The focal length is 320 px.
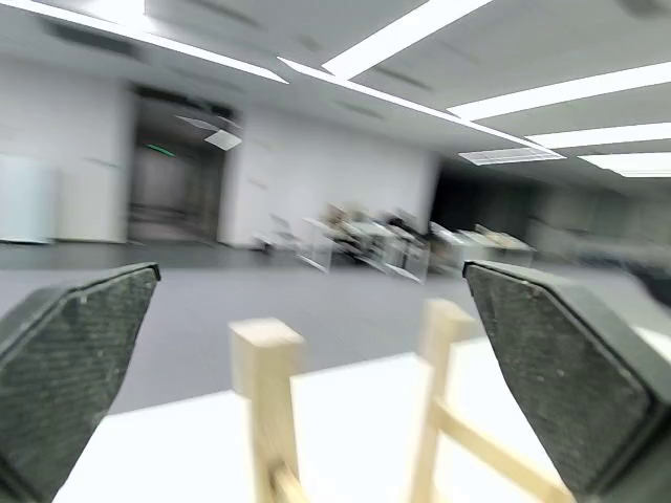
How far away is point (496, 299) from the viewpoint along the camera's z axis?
80 mm

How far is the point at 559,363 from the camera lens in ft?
0.20

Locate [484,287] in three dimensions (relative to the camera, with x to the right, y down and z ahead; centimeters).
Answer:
(4.2, 0.7, 8.4)

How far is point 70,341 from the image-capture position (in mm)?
61

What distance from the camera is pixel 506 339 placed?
0.251 ft

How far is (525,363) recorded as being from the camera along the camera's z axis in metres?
0.07

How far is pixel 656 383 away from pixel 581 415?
0.02 m

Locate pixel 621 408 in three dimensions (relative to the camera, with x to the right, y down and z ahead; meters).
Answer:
(0.045, 0.023, 0.048)

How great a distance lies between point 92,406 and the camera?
0.07m

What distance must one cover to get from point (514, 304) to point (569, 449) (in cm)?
2.9

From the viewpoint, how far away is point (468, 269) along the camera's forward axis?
93mm

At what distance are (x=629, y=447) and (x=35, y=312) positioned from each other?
99 millimetres

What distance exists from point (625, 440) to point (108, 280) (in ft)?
0.34

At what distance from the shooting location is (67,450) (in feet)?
0.19

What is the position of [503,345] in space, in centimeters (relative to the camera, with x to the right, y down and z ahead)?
(4.3, 2.1, 7.8)

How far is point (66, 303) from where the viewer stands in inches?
2.37
